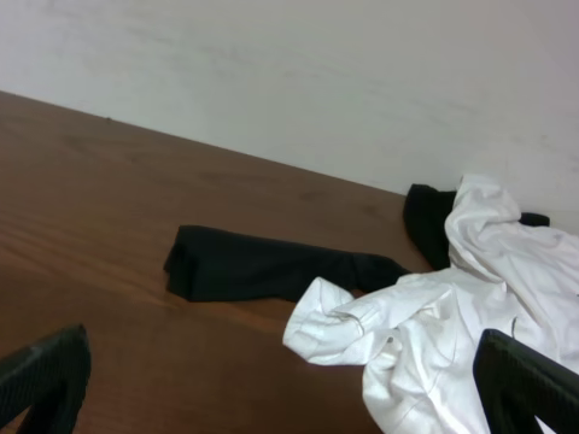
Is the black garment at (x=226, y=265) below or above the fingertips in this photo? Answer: The black garment at (x=226, y=265) appears above the fingertips in the photo.
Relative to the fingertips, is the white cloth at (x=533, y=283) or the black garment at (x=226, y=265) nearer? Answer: Closest is the black garment.
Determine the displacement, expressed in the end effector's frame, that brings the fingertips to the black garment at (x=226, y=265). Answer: It's 5.1 cm to the left, 11.5 cm down and 22.6 cm forward.
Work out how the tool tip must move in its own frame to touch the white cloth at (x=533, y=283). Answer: The TCP reaches the white cloth at (x=533, y=283) after a tool-frame translation of 23.8 cm to the right, 14.2 cm down and 23.9 cm forward.
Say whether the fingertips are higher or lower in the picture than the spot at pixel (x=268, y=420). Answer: The fingertips are higher in the picture.
